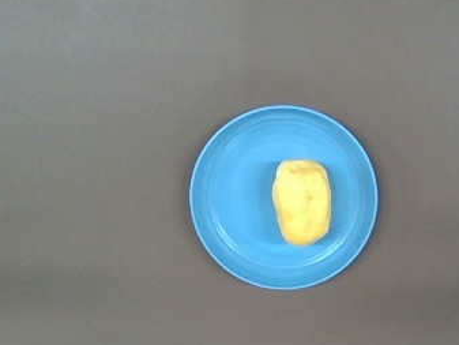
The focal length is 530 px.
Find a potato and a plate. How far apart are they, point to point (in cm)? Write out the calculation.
Potato: at (300, 188), depth ≈ 52.6 cm
Plate: at (233, 214), depth ≈ 57.9 cm
Offset across the image ≈ 7.7 cm
Depth offset = 57.9 − 52.6 = 5.3 cm
Straight-line distance = √(offset across the image² + depth offset²) = √(7.7² + 5.3²) = 9.3 cm
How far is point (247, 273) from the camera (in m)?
0.583
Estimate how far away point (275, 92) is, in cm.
55.2
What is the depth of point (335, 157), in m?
0.563
